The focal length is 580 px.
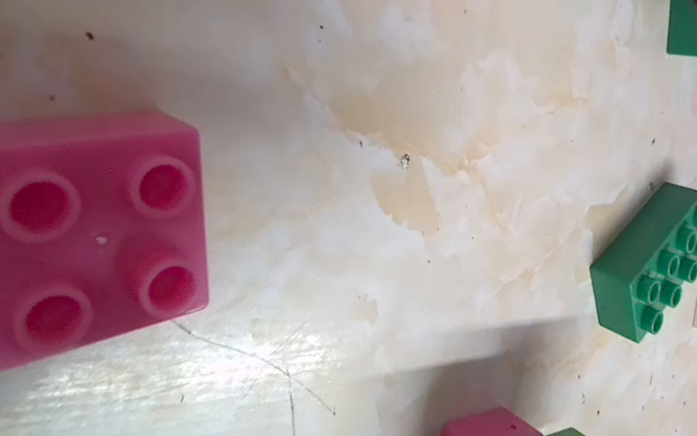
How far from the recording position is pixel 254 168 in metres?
0.129

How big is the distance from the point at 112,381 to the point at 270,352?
0.108ft

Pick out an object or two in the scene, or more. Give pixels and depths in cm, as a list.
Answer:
- pink brick (81, 234): 9.5 cm

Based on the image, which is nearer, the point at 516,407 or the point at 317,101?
the point at 317,101

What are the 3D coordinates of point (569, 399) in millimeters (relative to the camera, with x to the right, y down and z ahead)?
(93, 71, 233)

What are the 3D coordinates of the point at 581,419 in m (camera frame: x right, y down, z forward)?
(0.102, 0.082, 0.244)

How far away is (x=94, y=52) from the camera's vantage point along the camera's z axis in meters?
0.107

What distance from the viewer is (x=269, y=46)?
124 millimetres

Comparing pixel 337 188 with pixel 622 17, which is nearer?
pixel 337 188

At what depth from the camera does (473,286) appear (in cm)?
18.0

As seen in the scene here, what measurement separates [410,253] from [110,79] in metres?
0.084

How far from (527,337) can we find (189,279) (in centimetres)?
14.0

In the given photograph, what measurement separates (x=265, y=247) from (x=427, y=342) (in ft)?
0.209

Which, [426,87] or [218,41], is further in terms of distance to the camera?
[426,87]

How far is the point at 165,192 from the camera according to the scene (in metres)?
0.099

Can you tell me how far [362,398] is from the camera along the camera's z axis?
0.541 ft

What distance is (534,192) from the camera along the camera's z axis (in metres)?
0.187

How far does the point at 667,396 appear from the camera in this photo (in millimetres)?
298
